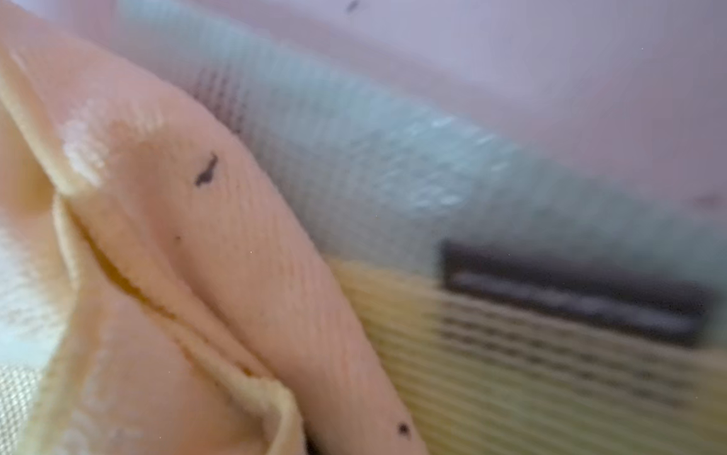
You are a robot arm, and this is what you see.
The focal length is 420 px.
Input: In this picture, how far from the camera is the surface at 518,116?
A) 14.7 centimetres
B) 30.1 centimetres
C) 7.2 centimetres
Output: C
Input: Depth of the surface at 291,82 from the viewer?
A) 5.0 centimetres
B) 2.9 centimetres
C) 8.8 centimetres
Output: C
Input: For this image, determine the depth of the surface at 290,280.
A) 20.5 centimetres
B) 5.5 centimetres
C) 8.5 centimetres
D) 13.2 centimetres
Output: C
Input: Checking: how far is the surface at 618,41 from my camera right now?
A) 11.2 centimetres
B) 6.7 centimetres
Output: B
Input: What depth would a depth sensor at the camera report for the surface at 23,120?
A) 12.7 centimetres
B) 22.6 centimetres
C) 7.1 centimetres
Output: C
